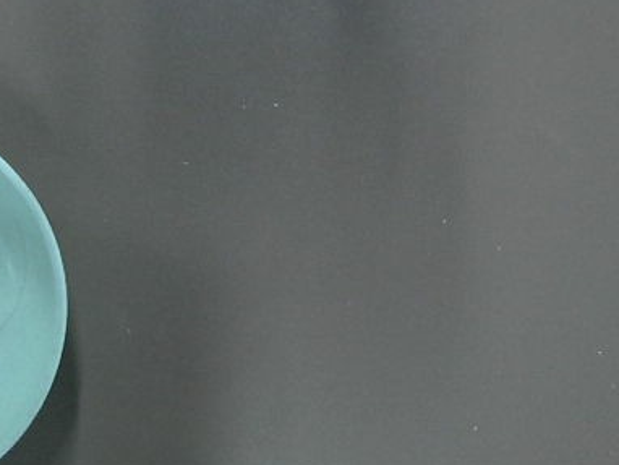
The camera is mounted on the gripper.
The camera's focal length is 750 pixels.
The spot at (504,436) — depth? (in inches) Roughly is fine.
about 12 inches
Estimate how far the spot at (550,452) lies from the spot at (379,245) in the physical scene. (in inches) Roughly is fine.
about 4 inches
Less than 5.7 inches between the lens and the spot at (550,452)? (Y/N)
N
